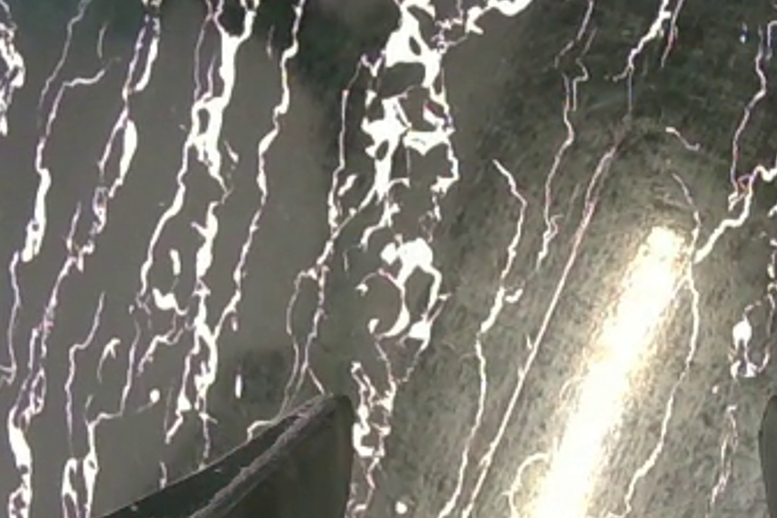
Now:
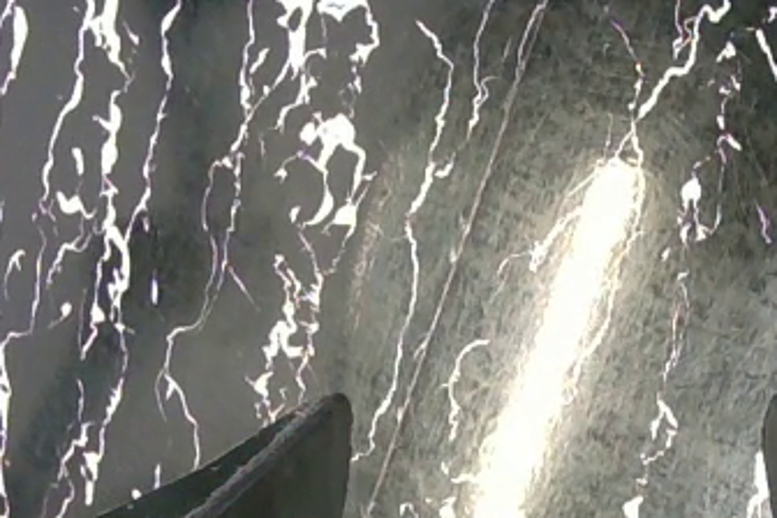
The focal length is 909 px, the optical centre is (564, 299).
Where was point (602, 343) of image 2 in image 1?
[655, 465]
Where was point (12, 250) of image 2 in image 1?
[108, 338]
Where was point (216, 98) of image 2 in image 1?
[305, 215]
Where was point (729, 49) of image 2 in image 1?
out of view
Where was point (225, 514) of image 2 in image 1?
on the gripper
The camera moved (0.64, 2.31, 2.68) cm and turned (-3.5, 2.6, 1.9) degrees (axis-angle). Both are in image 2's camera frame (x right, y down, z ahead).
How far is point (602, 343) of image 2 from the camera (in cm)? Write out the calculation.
In image 1: (655, 465)
Lens distortion: small
Without the rotation = (655, 465) rotated by (3.5, -2.6, -1.9) degrees = (617, 405)
Disparity in y = 405 - 343 = 62 px
Pixels from centre = 405 - 299 = 106 px
Depth = (focal length * move down - pixels from centre * move ahead) / disparity = (909 * 2.31 - 106 * 2.68) / 62 = (2099.79 - 284.08) / 62 = 1815.71 / 62 = 29.3 cm
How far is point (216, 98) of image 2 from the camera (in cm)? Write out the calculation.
In image 1: (305, 215)
Lens distortion: small
Without the rotation = (305, 215) rotated by (3.5, -2.6, -1.9) degrees = (254, 167)
Disparity in y = 167 - 98 = 69 px
Pixels from centre = 167 - 299 = -132 px
Depth = (focal length * move down - pixels from centre * move ahead) / disparity = (909 * 2.31 - (-132) * 2.68) / 69 = (2099.79 - (-353.76)) / 69 = 2453.55 / 69 = 35.6 cm
